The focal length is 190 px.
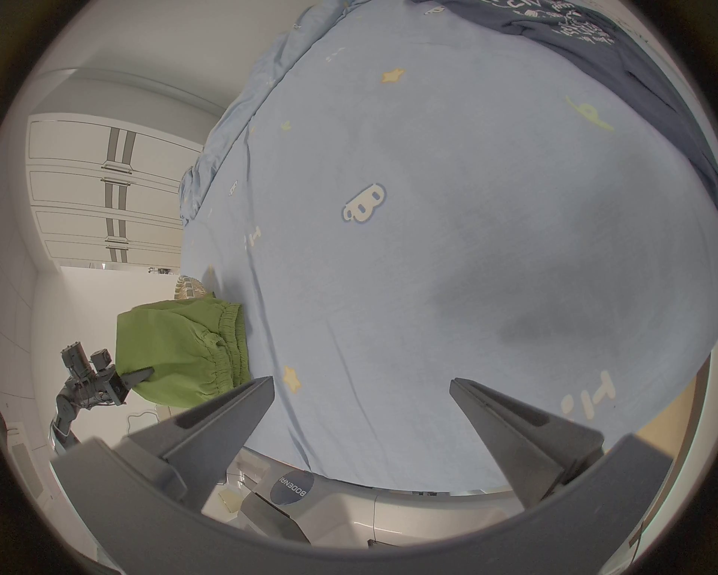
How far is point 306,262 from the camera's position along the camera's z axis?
22.6 cm

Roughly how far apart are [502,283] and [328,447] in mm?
254

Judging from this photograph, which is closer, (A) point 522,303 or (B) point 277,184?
(A) point 522,303

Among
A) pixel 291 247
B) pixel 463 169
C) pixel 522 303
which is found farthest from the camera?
pixel 291 247

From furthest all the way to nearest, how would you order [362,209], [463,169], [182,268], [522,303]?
[182,268] → [362,209] → [463,169] → [522,303]

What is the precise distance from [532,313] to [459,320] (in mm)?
52

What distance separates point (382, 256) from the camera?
170 millimetres

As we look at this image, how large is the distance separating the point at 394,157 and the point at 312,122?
19.1 centimetres

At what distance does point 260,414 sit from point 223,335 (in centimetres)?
29.1

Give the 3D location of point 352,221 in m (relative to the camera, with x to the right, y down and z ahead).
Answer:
(-0.006, -0.067, 0.191)

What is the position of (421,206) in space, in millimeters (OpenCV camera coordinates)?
(53, -68, 151)

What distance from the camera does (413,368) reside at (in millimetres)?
148

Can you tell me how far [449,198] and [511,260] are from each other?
67 millimetres

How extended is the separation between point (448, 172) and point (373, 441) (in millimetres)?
258

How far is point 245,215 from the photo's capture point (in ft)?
1.125

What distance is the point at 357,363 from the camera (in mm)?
178

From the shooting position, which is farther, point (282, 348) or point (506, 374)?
point (282, 348)

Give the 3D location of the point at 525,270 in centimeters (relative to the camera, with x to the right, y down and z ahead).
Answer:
(11.4, -1.2, 10.7)

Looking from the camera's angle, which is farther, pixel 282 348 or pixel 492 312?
pixel 282 348

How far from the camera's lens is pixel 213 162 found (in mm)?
553

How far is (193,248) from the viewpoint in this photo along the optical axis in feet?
2.190

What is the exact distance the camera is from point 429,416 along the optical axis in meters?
0.136

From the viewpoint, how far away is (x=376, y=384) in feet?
0.542
